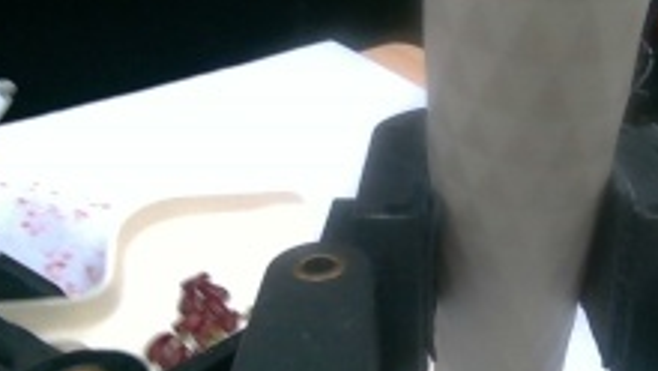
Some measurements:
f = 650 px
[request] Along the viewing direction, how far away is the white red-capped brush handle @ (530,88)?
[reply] 6.6cm
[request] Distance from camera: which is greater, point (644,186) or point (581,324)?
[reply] point (581,324)
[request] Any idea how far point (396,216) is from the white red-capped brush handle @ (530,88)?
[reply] 2.2cm
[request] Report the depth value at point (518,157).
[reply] 7.2cm
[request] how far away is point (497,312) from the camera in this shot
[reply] 8.7cm
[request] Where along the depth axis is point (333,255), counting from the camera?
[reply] 7.4cm
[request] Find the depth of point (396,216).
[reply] 7.6cm
